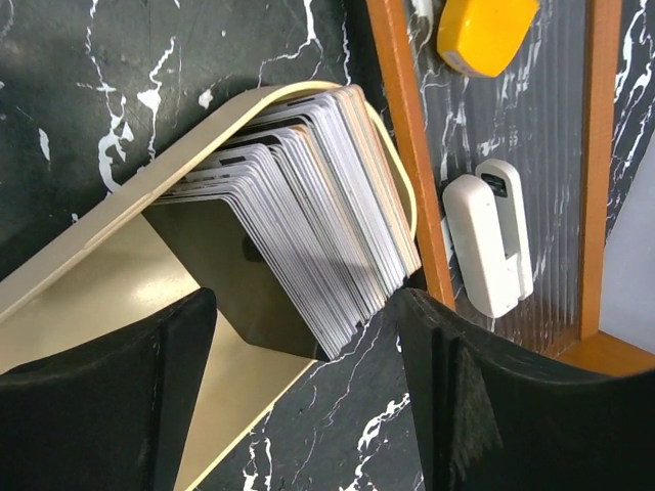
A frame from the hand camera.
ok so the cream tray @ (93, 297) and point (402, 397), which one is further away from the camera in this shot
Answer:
Comparing point (402, 397) and the cream tray @ (93, 297), the more distant object is point (402, 397).
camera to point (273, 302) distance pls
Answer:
Point (273, 302) is at a depth of 6.1 inches.
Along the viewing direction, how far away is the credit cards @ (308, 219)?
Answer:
In this image, the depth of the credit cards @ (308, 219) is roughly 5.5 inches.
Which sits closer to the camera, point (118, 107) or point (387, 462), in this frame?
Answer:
From the camera's viewpoint, the closer of point (118, 107) and point (387, 462) is point (118, 107).
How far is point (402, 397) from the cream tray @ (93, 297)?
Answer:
Measured in 3D, the distance from point (402, 397) to the cream tray @ (93, 297) is 8.7 inches.
